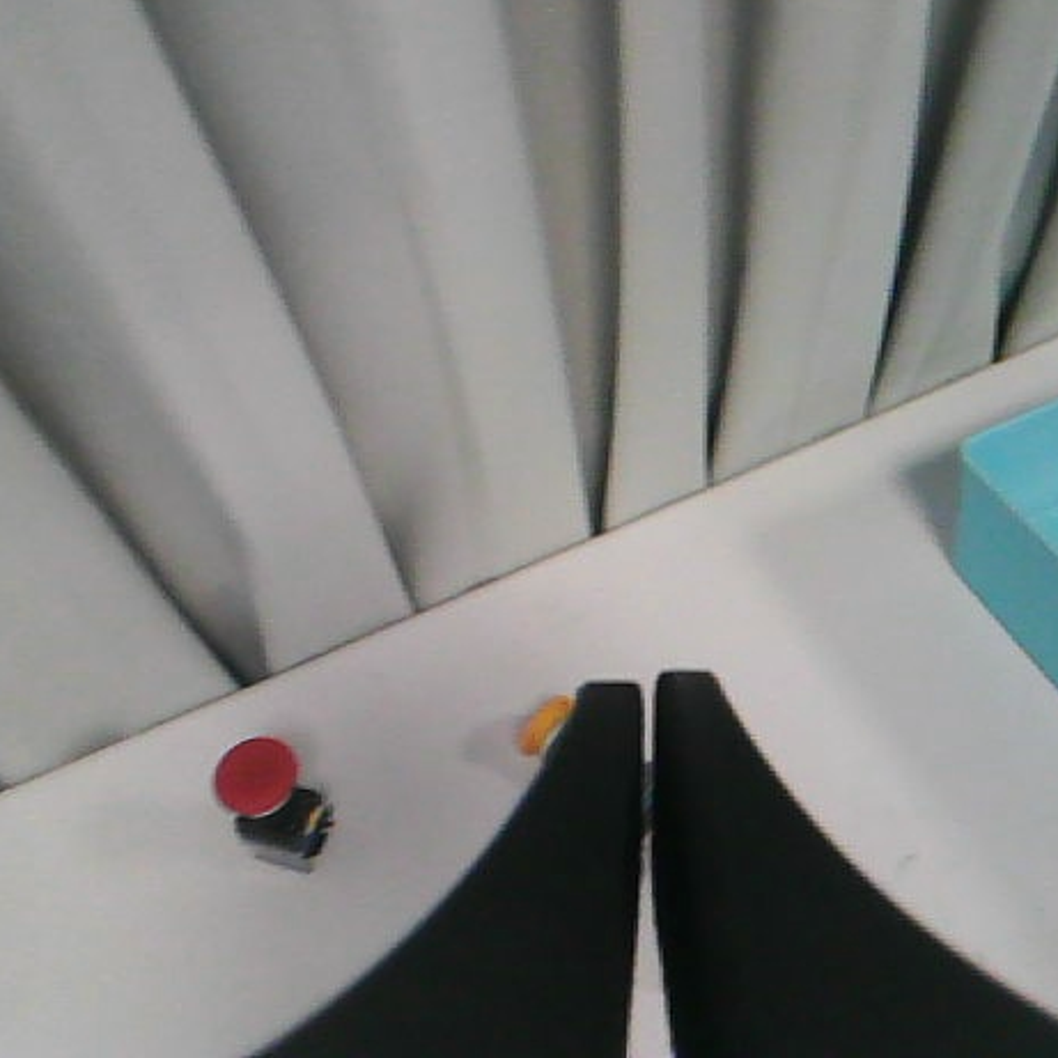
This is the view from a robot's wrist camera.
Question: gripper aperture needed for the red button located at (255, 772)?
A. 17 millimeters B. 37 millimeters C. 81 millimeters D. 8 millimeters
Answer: B. 37 millimeters

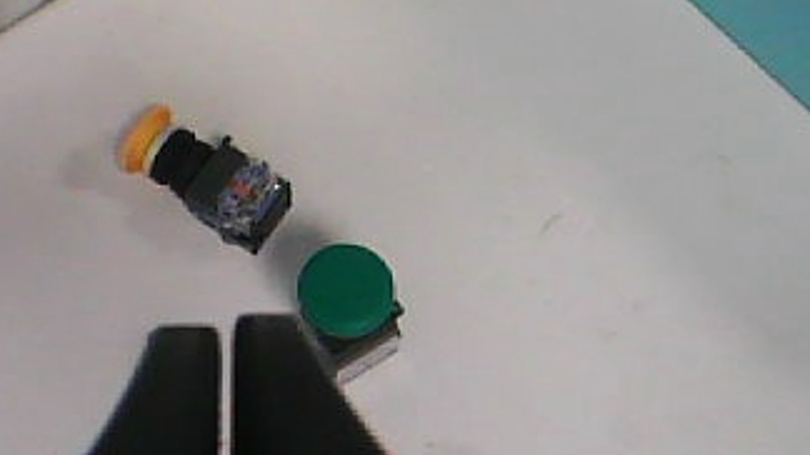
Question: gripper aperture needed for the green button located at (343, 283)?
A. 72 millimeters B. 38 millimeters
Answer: B. 38 millimeters

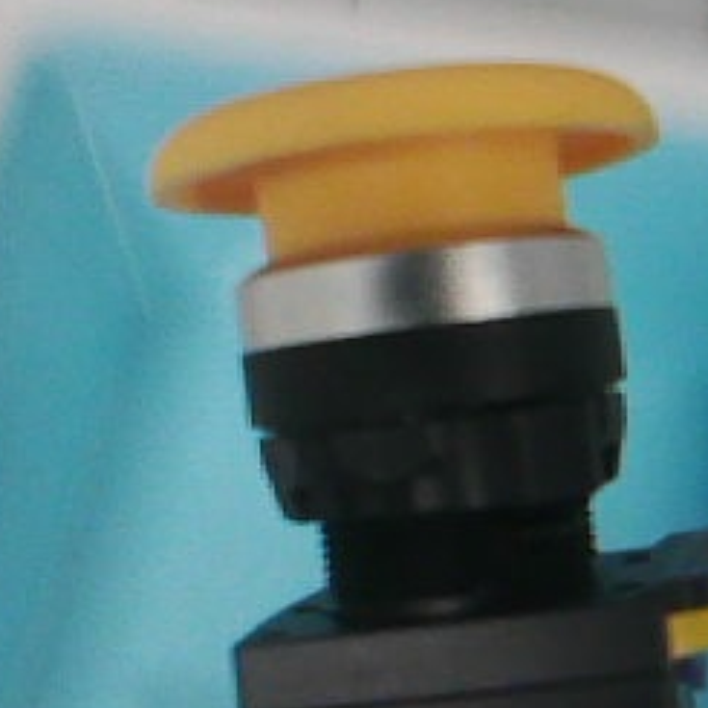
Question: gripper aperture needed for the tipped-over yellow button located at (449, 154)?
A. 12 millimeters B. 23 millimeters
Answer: A. 12 millimeters

